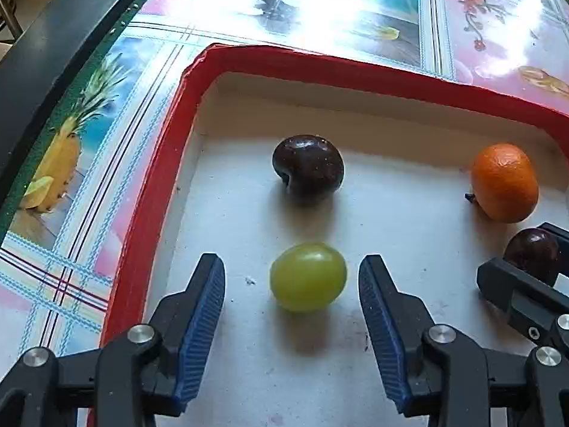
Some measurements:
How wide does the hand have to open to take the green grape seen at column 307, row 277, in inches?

Roughly 1.0 in.

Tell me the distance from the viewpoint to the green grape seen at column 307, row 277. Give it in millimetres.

Roughly 114 mm.

